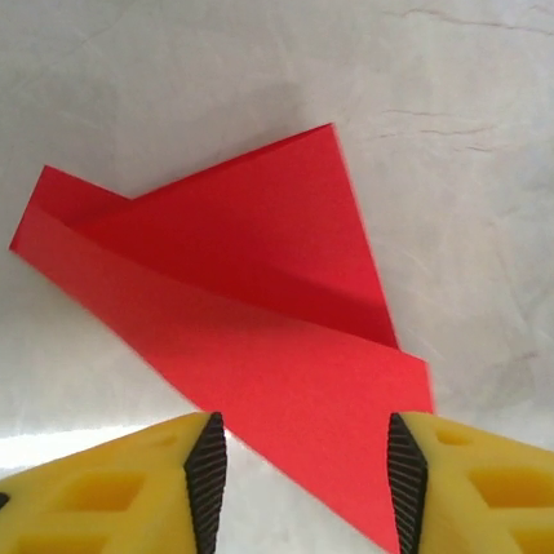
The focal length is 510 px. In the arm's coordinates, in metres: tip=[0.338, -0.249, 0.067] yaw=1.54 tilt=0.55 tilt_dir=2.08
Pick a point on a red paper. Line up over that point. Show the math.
Red paper: pixel (235, 275)
Where the gripper would land: (232, 362)
Error right in the picture ≈ 0.001 m
Error up in the picture ≈ 0.023 m
Picture right, in the arm's axes = (cos(yaw), sin(yaw)) = (cos(1.54), sin(1.54)) = (0.031, 1.000)
Picture up, in the arm's axes = (-sin(yaw), cos(yaw)) = (-1.000, 0.031)
Move = error right × picture right + error up × picture up = 0.001 × (0.031, 1.000) + 0.023 × (-1.000, 0.031) = (-0.023, 0.002) m
New position = tip + move = (0.338, -0.249) + (-0.023, 0.002) = (0.315, -0.247) m
Length of the move = √((-0.023)² + 0.002²) = 0.023 m
Lined up to begin with (within 0.02 m)? 0.023 ≥ 0.02, so no
